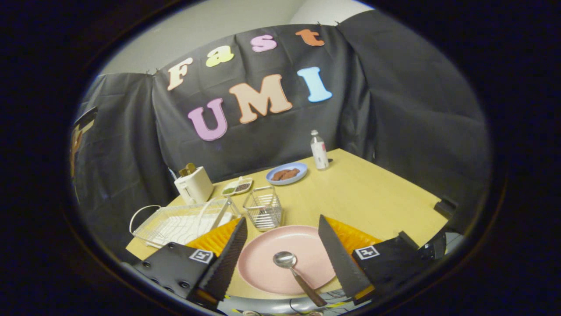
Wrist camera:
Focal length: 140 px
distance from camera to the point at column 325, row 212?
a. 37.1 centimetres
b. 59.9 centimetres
a. 37.1 centimetres
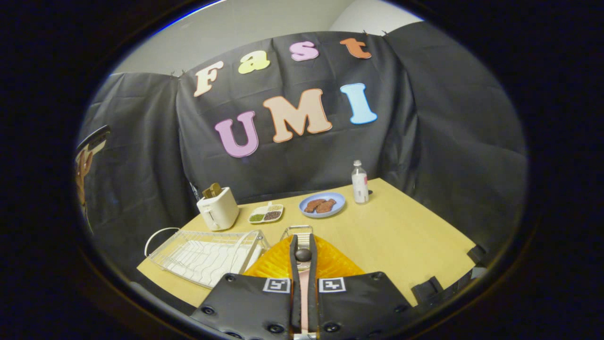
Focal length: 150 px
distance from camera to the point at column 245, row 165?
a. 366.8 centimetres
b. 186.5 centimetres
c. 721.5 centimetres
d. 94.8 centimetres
d. 94.8 centimetres
